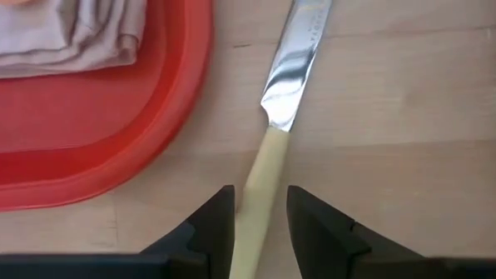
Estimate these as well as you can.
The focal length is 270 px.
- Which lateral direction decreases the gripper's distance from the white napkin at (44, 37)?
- Left.
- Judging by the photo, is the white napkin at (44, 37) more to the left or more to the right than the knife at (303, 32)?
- Left.
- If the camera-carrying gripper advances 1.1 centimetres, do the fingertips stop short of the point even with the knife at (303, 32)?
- Yes.
